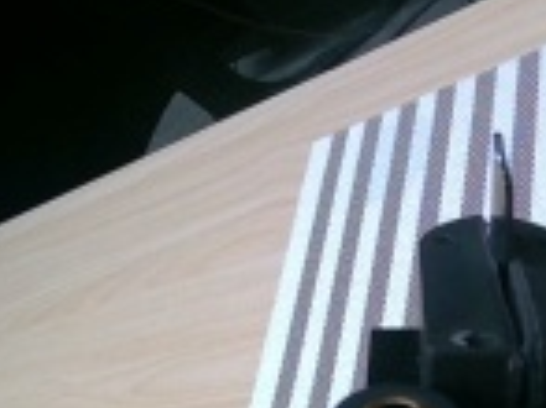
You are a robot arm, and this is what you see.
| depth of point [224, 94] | 1.827 m |
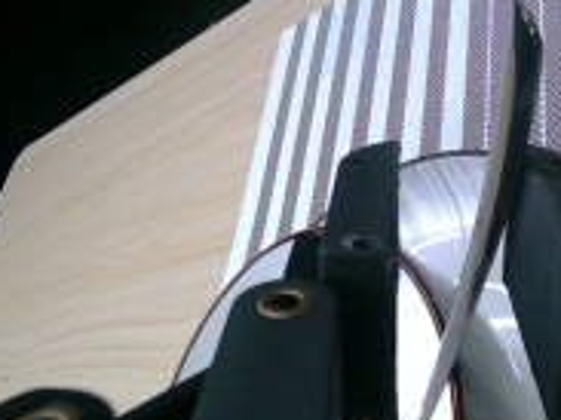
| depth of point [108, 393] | 0.413 m |
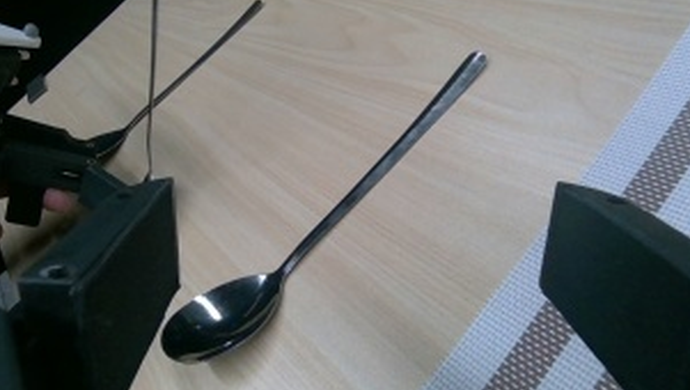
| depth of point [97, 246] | 0.069 m |
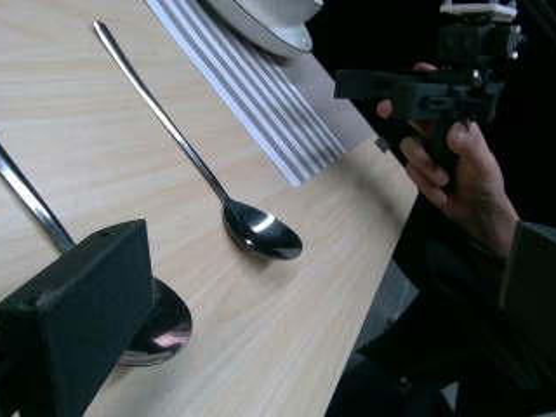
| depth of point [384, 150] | 0.514 m |
